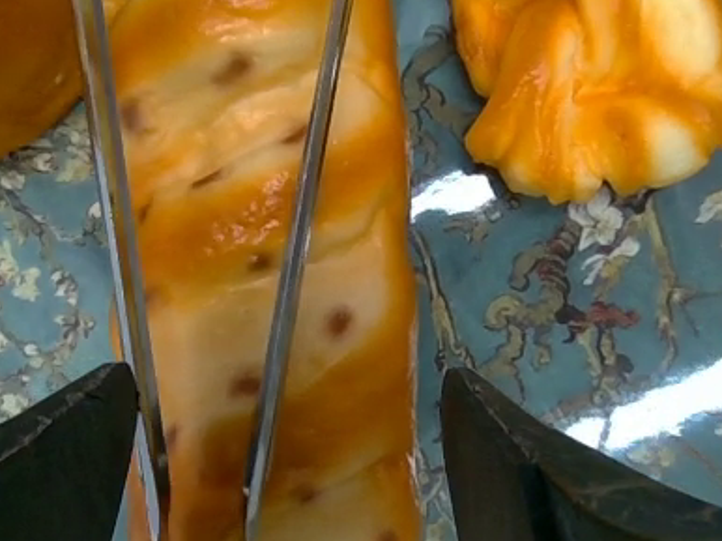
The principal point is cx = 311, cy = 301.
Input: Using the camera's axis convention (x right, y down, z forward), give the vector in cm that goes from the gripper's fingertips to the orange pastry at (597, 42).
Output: (7.8, -8.3, 3.6)
